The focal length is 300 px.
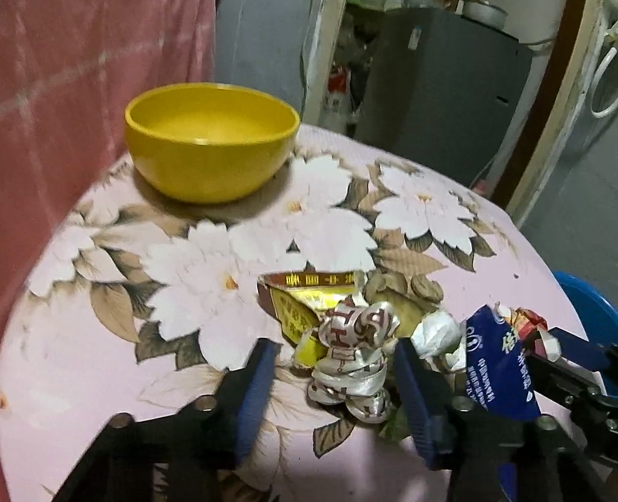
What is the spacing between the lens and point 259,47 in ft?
1.665

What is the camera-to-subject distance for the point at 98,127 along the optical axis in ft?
0.652

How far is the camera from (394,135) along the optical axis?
3.443 feet

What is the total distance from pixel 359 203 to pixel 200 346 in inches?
6.69

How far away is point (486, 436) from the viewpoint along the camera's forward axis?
0.181 ft

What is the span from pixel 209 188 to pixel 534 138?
97.0 centimetres

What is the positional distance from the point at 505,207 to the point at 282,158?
3.083 feet

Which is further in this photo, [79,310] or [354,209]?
[354,209]

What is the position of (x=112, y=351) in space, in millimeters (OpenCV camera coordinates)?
(-93, 45, 114)

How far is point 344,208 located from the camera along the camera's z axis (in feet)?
0.784

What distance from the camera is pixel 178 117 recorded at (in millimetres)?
242

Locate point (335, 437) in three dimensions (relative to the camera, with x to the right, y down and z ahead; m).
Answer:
(0.010, 0.080, 0.111)

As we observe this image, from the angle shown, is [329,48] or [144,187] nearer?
[144,187]

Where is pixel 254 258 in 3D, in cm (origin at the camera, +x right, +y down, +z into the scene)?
(-3.5, 0.5, 19.2)

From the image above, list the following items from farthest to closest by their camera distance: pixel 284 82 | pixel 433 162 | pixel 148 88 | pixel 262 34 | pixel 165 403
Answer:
pixel 433 162 → pixel 284 82 → pixel 262 34 → pixel 148 88 → pixel 165 403

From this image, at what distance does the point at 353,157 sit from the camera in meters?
0.278

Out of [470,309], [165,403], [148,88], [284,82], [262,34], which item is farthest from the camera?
[284,82]

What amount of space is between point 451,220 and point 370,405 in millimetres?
199

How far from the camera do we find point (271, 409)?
0.117m

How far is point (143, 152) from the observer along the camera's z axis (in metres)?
0.166

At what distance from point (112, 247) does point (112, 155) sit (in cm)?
13.5

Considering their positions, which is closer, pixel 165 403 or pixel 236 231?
pixel 165 403

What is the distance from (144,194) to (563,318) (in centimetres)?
37.6
